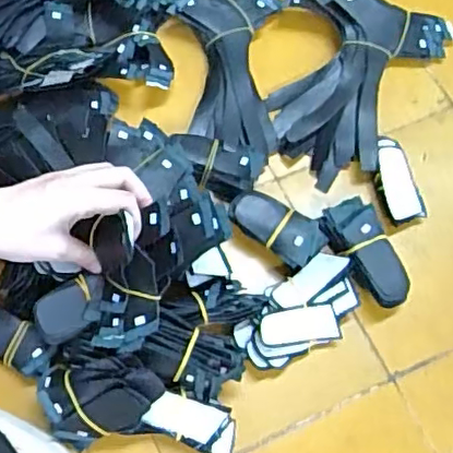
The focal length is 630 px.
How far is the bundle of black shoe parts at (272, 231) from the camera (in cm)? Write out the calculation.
Edge pixels: (240, 194), (315, 255)
Real size ≈ 8.6 cm
Apparent size = √((315 - 240)² + (255 - 194)²) = 97 px
Depth = focal length · real size / apparent size = 630 · 8.6 / 97 = 55.9 cm
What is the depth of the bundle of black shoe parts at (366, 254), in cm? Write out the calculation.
Edge pixels: (339, 202), (392, 308)
Real size ≈ 10.3 cm
Apparent size = √((392 - 339)² + (308 - 202)²) = 119 px
Depth = focal length · real size / apparent size = 630 · 10.3 / 119 = 54.5 cm
